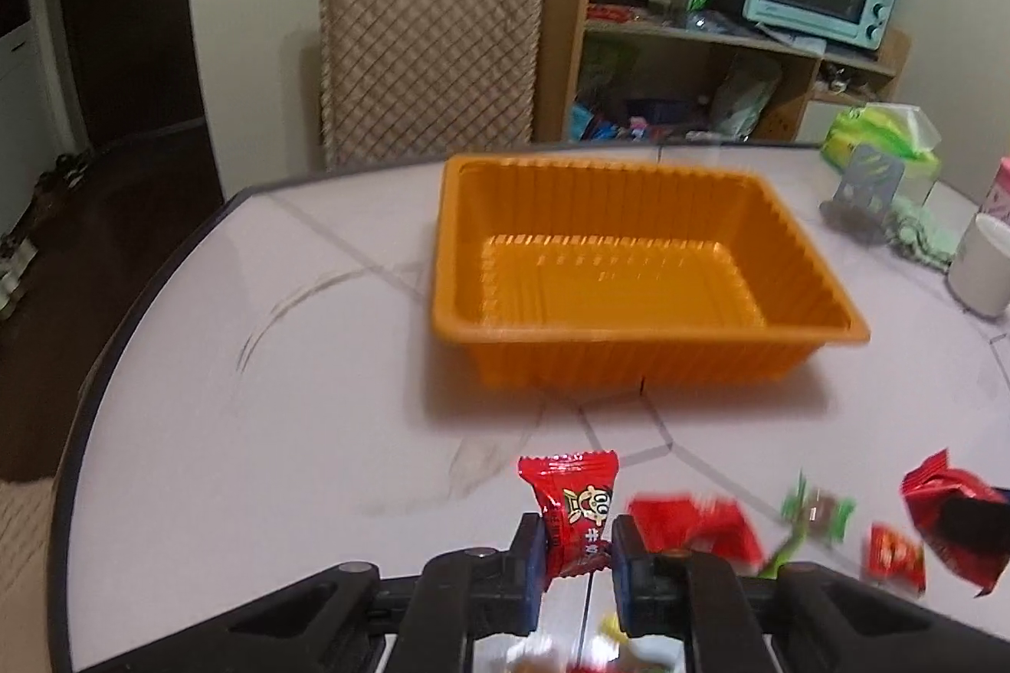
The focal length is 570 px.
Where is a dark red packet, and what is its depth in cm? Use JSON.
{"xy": [572, 485], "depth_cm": 16.1}
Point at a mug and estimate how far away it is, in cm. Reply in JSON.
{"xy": [993, 261], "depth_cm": 46.3}
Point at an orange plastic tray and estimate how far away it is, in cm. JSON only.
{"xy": [576, 271], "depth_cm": 44.7}
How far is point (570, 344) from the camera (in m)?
0.33
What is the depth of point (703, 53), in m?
1.35
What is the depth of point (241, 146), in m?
1.12
